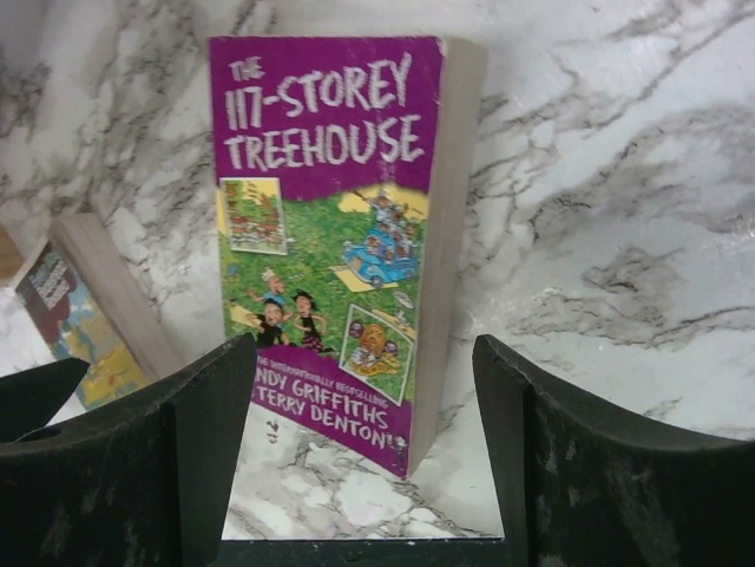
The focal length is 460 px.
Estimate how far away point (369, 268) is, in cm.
20.4
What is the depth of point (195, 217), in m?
0.289
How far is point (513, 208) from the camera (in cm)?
19.6
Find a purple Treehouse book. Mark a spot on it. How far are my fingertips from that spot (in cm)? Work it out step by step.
Where the fingertips would meet: pixel (363, 347), depth ~ 14.9 cm
Purple Treehouse book: pixel (326, 121), depth ~ 19.4 cm
Ahead = object depth - fingertip depth = 19.4 - 14.9 = 4.5 cm
Right of the fingertips ~ -1.7 cm
Down from the fingertips ~ -8.9 cm
Straight-line distance = sqrt(ahead**2 + right**2 + down**2) = sqrt(4.5**2 + (-1.7)**2 + (-8.9)**2) = 10.1 cm
